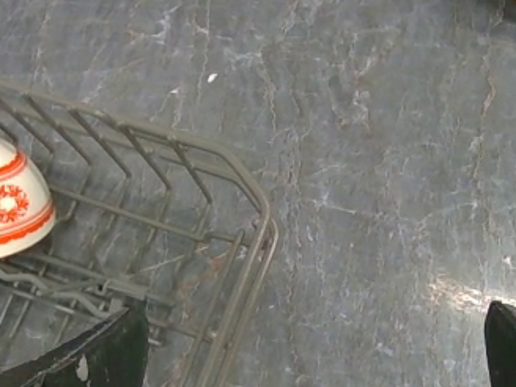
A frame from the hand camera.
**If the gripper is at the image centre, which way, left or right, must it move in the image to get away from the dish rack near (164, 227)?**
right

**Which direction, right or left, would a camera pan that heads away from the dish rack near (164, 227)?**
right

